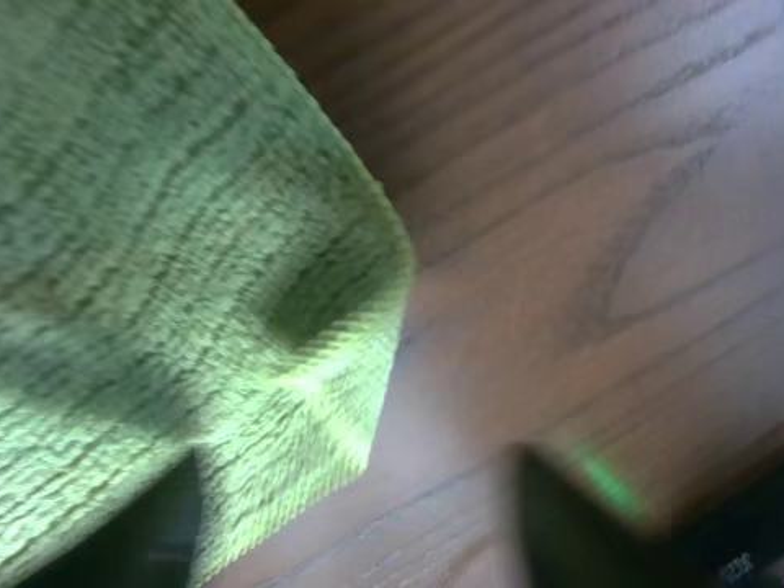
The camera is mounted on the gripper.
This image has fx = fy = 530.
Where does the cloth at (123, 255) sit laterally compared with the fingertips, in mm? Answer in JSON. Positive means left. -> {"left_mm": 36}
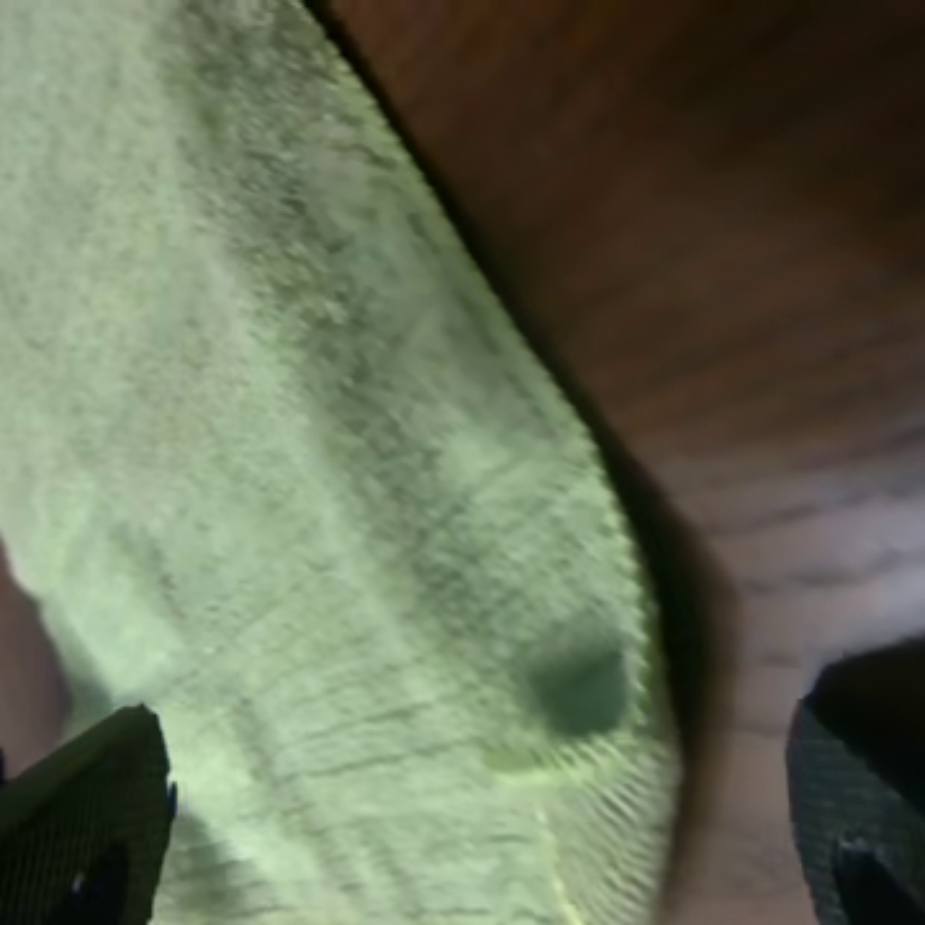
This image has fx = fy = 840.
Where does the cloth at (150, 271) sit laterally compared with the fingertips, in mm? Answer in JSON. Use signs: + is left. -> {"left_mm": 60}
